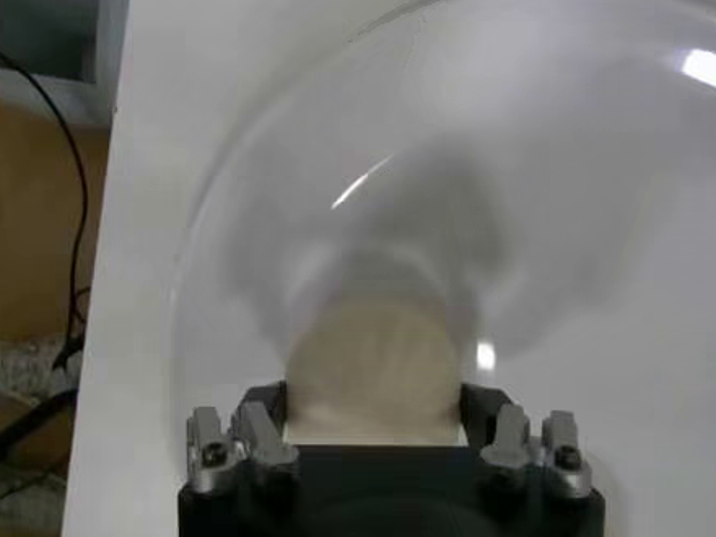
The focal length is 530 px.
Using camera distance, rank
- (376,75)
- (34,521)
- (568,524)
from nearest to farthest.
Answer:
1. (568,524)
2. (376,75)
3. (34,521)

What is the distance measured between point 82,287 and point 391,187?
3.227 ft

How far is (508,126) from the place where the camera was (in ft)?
0.756

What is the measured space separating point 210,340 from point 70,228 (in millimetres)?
963

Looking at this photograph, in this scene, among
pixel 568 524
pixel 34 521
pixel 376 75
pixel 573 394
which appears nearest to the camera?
pixel 568 524

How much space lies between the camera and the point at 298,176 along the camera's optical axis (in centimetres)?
23.0

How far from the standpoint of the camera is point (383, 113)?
0.741ft

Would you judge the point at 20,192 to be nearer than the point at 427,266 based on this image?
No

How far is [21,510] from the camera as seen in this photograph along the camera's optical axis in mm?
1025

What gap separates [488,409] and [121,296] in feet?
0.579

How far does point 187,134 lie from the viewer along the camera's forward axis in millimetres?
245

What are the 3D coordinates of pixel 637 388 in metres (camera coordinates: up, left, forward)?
(-0.054, -0.126, 0.242)

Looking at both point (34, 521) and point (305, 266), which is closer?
point (305, 266)

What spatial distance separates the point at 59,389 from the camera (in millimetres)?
691

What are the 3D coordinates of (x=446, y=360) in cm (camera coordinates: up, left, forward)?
(-3.9, -3.8, 22.9)

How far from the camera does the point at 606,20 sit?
211mm

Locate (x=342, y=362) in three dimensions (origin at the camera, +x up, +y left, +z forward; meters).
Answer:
(-0.040, 0.007, 0.228)

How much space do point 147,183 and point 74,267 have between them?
915 mm

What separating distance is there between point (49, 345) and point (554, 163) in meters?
1.057

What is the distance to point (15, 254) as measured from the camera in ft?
3.484

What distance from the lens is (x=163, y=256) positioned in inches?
9.90

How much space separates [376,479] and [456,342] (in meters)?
0.104

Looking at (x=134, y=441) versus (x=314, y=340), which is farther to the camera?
(x=134, y=441)
